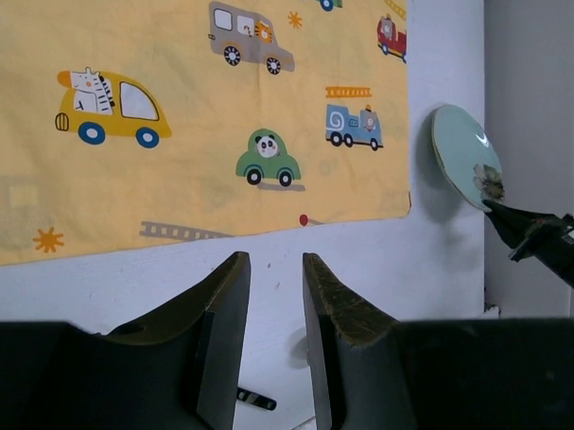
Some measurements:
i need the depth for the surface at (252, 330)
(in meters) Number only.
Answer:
0.401
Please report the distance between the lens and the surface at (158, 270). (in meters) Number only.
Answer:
0.332
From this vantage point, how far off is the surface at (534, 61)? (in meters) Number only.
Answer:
0.738
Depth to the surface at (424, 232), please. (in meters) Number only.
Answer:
0.622
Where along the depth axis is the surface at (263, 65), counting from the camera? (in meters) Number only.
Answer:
0.395
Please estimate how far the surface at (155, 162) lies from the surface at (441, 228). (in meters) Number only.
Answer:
0.520
